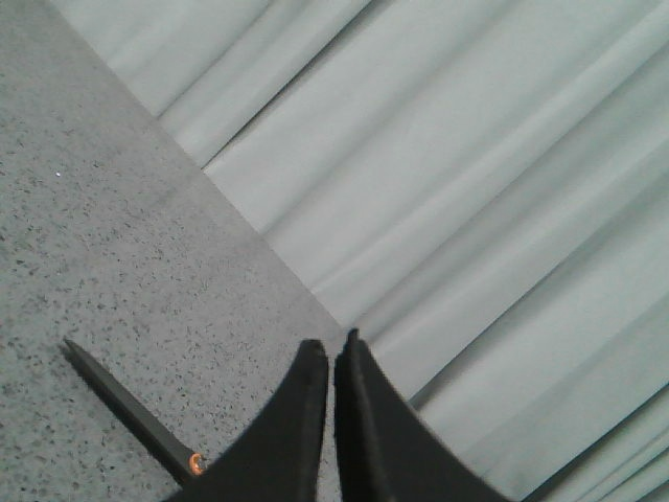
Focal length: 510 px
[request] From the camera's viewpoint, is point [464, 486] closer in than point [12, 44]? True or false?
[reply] True
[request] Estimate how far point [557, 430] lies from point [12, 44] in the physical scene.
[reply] 31.3 in
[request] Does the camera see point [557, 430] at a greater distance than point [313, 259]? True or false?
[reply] True
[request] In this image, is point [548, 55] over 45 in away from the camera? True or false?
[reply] False
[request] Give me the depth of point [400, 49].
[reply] 22.4 in
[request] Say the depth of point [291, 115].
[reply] 23.0 in
